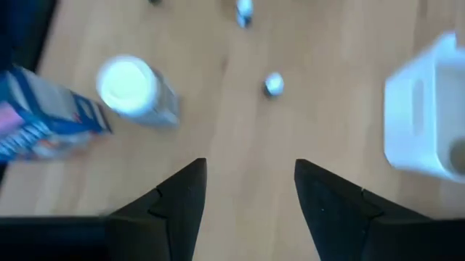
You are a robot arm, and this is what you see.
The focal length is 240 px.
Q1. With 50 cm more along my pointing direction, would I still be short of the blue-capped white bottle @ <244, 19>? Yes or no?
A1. no

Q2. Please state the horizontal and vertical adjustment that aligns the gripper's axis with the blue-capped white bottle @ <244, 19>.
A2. 0.5 cm right, 8.1 cm up

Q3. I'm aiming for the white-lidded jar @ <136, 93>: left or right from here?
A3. left

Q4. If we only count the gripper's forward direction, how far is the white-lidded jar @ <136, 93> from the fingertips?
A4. around 8.8 cm

